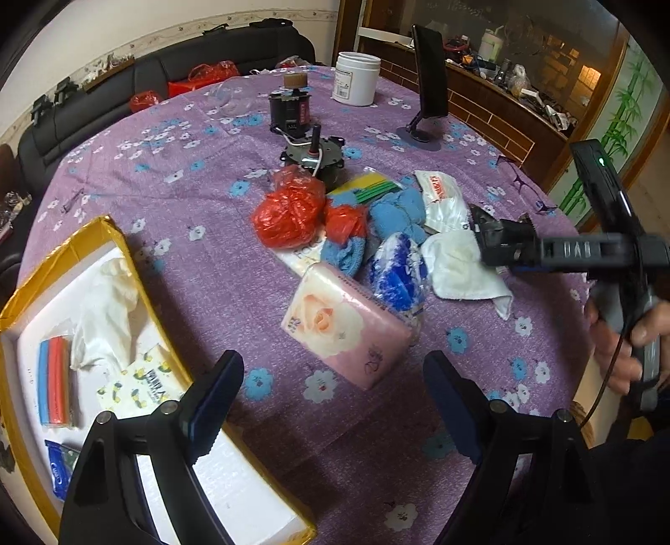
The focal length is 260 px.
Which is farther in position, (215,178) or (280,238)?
(215,178)

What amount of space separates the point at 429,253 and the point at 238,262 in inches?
6.83

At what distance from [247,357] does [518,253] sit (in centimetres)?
22.2

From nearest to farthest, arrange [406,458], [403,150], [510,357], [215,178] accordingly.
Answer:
[406,458]
[510,357]
[215,178]
[403,150]

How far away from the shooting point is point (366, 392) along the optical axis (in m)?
0.17

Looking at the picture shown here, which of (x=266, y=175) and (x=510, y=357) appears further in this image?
(x=266, y=175)

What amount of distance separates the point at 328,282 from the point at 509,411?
0.12 metres

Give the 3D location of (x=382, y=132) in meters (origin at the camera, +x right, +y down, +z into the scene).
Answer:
(0.080, -0.248, 0.369)

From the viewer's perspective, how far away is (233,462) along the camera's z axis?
0.13 metres

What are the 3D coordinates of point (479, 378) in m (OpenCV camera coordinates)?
(0.124, 0.082, 0.183)

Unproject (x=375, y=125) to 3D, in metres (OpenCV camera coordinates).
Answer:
(0.071, -0.266, 0.377)

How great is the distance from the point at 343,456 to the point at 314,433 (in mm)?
26

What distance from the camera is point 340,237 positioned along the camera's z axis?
0.582ft

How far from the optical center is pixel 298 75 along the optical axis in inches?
10.57

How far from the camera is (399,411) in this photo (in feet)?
0.55

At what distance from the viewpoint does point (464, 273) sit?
0.670 feet

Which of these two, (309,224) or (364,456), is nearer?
(364,456)

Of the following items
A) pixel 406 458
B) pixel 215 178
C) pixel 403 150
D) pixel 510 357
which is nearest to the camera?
pixel 406 458

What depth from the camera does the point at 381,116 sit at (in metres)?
0.41

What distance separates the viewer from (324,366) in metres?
0.18

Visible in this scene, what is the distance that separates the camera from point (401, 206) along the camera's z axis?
217 mm

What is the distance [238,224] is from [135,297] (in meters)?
0.12

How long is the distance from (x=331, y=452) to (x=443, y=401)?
0.10 meters
